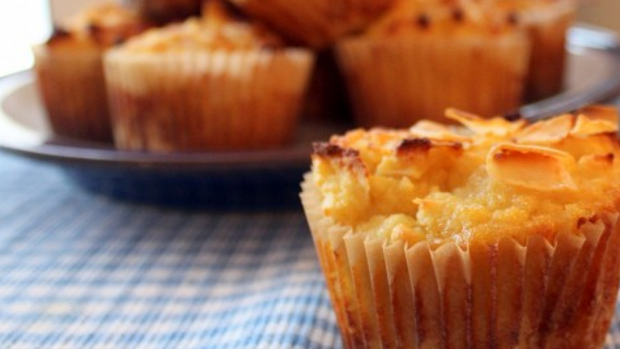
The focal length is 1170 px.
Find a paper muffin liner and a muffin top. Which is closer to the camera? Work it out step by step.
Paper muffin liner: at (207, 99), depth ≈ 36.3 cm
Muffin top: at (476, 177), depth ≈ 24.9 cm
Depths: 24.9 < 36.3
Closer: muffin top
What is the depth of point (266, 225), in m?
0.339
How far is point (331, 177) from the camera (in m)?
0.257
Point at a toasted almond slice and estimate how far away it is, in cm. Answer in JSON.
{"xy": [531, 166], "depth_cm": 24.5}
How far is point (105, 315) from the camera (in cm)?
28.9
